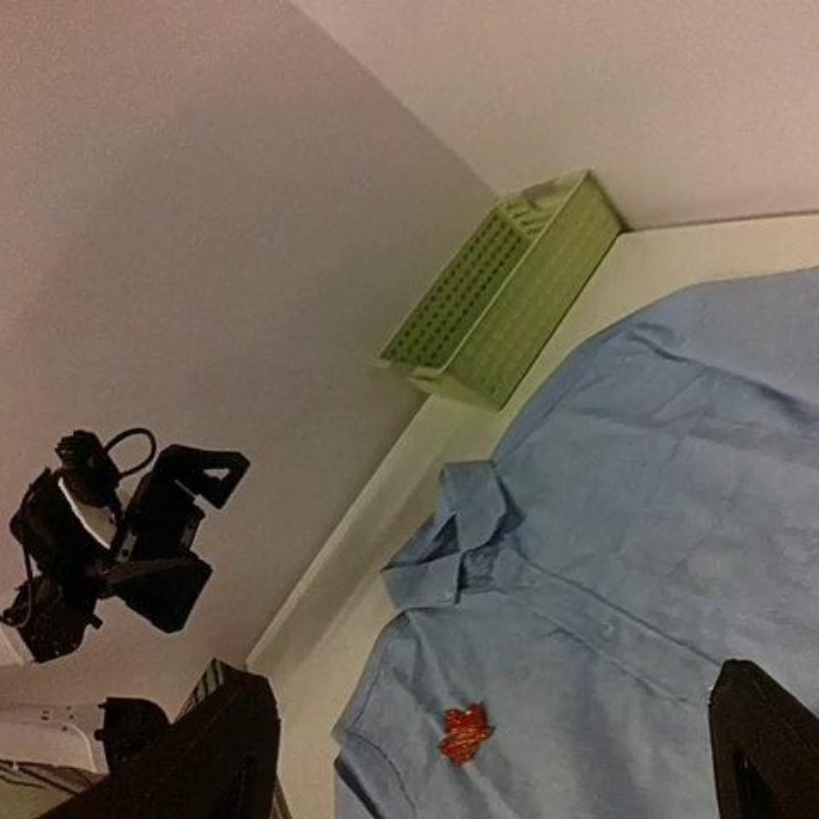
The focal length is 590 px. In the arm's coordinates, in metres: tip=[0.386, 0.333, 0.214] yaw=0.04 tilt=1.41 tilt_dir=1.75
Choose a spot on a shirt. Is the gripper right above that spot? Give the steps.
Shirt: at (787, 470)
Where the gripper would land: (813, 803)
Offset right in the picture: about 0.047 m, after correcting for the viewing angle (in raw pixels, the point is left of the landing spot)
Offset up in the picture: about 0.180 m
Picture right, in the arm's axes = (cos(yaw), sin(yaw)) = (cos(0.04), sin(0.04)) = (0.999, 0.040)
Picture up, in the arm's axes = (-sin(yaw), cos(yaw)) = (-0.040, 0.999)
Move = offset right * picture right + offset up * picture up = 0.047 * (0.999, 0.040) + 0.180 * (-0.040, 0.999) = (0.040, 0.182) m
Goal = tip + move = (0.386, 0.333) + (0.040, 0.182) = (0.426, 0.515) m
Length of the move = sqrt(0.040^2 + 0.182^2) = 0.186 m
Lined up (within 0.02 m)? 0.186 >= 0.02, so no
